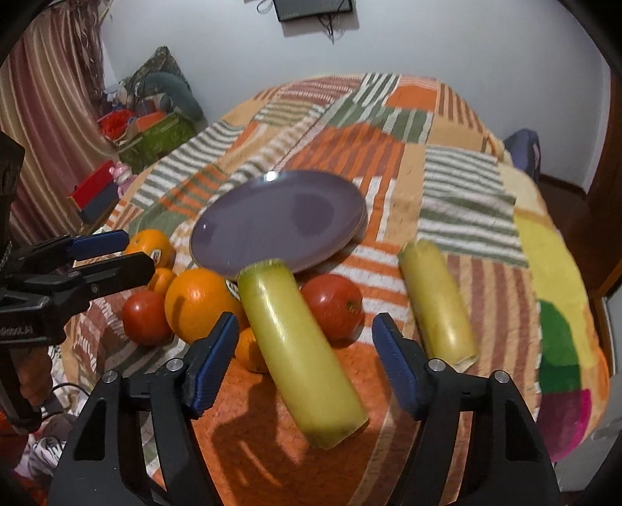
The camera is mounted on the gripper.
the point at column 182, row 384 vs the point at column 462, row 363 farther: point at column 462, row 363
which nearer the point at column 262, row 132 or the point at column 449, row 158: point at column 449, row 158
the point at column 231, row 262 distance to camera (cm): 22.5
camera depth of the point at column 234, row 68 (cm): 110.5
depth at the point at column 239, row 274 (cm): 14.0
